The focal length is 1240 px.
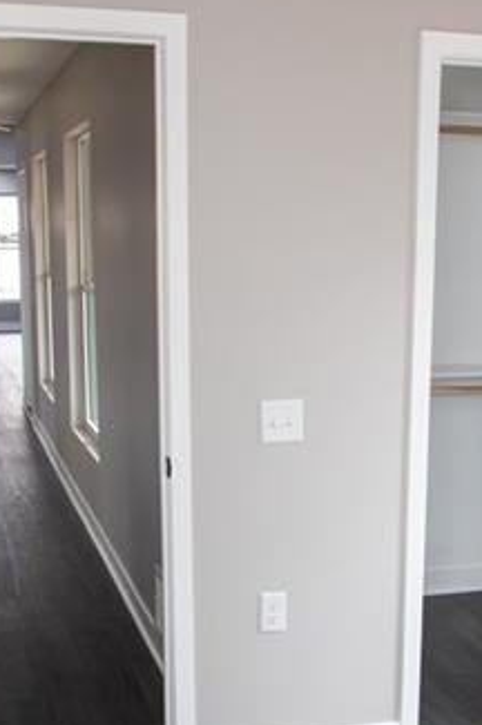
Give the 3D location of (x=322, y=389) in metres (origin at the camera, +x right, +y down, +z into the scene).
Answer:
(0.24, 0.08, 3.64)

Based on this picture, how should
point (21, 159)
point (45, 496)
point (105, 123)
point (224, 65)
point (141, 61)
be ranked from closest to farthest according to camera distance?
1. point (224, 65)
2. point (141, 61)
3. point (105, 123)
4. point (45, 496)
5. point (21, 159)

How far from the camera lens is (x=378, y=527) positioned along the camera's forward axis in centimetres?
374

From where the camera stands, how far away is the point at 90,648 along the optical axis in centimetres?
489

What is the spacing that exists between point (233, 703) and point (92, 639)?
4.78 feet

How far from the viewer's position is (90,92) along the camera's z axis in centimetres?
595

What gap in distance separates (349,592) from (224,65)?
157cm

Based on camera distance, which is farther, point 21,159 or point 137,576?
point 21,159

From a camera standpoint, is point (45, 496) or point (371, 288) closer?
point (371, 288)

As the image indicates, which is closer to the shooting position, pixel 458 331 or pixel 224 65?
pixel 224 65

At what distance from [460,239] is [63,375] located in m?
3.46

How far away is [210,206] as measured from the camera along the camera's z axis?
349 cm

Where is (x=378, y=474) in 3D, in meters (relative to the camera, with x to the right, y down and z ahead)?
(0.42, 0.34, 3.71)

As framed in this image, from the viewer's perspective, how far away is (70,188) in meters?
7.17

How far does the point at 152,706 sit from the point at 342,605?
948 mm

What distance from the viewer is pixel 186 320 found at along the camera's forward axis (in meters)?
3.51

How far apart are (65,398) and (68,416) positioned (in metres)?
0.18

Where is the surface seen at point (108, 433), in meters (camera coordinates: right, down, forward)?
(-0.63, 0.35, 5.97)

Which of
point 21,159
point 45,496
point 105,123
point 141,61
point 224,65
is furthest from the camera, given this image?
point 21,159

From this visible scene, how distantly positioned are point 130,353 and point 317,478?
1.68 m

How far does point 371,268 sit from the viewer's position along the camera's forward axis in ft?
11.9

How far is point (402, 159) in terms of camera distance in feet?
11.9

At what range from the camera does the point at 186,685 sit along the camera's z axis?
3.61 metres
